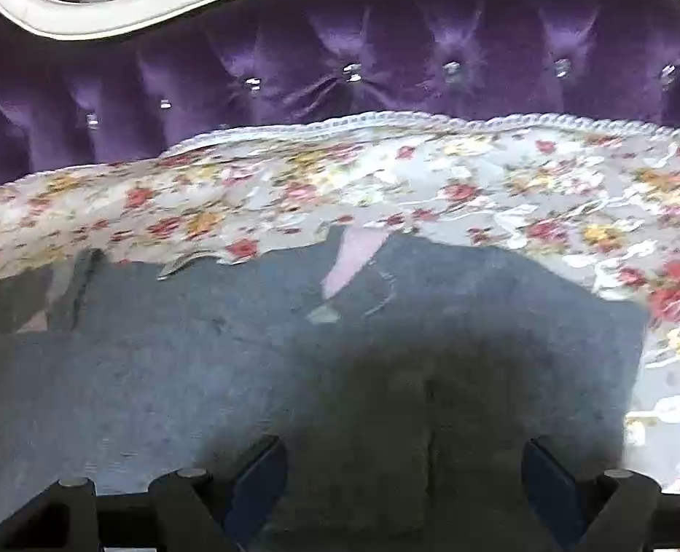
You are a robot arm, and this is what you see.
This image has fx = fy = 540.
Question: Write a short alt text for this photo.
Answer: Grey cloth on a floral cover by a purple tufted panel

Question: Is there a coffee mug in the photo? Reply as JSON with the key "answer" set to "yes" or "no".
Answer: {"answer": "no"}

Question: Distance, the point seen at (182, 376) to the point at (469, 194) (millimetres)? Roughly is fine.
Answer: 202 millimeters.

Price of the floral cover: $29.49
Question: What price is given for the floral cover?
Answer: $29.49

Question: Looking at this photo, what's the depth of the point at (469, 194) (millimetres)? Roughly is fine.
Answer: 326 millimeters.

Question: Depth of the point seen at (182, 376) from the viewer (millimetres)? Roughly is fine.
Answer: 220 millimeters.

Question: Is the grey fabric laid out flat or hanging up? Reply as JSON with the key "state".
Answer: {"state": "laid out flat"}

